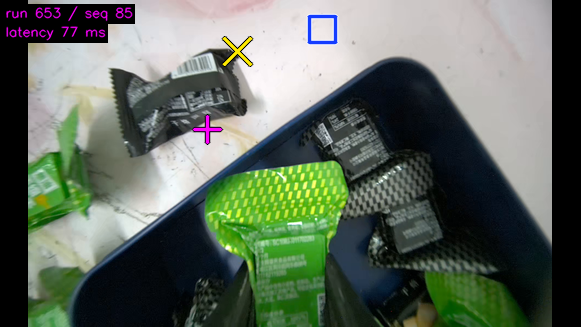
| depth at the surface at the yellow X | 14.1 cm. |
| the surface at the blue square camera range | 14.3 cm. |
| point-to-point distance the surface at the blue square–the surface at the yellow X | 6.8 cm. |
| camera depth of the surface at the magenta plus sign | 13.7 cm. |
